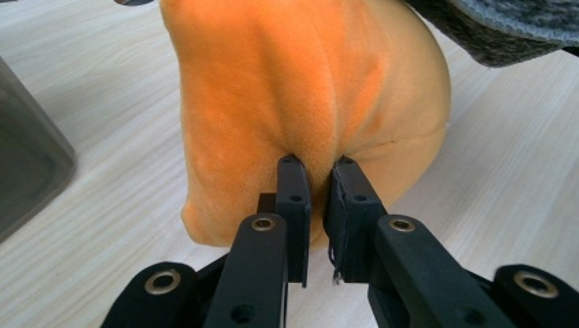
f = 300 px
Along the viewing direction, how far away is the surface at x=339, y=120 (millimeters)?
about 88 mm
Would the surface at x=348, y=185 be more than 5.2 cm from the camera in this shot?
yes
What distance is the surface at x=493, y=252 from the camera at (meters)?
about 0.178 m
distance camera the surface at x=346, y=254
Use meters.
about 0.077 m
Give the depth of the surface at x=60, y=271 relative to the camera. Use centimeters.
about 16.3 cm
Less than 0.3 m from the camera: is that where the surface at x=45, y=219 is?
yes
